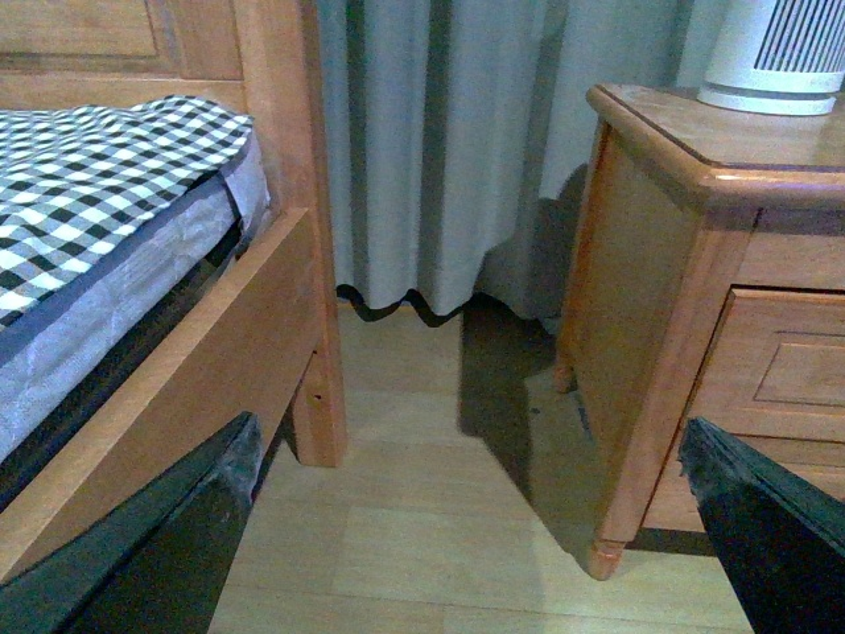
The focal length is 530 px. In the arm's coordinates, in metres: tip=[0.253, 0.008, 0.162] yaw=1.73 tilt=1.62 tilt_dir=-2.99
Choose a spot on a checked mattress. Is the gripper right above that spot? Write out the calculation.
Checked mattress: at (93, 173)
Spot straight below the gripper: below the picture
Offset right in the picture ≈ -0.213 m
Offset up in the picture ≈ 0.255 m
Picture right, in the arm's axes = (cos(yaw), sin(yaw)) = (cos(1.73), sin(1.73)) = (-0.159, 0.987)
Picture up, in the arm's axes = (-sin(yaw), cos(yaw)) = (-0.987, -0.159)
Move = offset right × picture right + offset up × picture up = -0.213 × (-0.159, 0.987) + 0.255 × (-0.987, -0.159) = (-0.218, -0.251) m
Goal = tip + move = (0.253, 0.008) + (-0.218, -0.251) = (0.035, -0.243) m
Distance to move = √((-0.218)² + (-0.251)²) = 0.332 m
Lined up (within 0.02 m)? 0.332 ≥ 0.02, so no
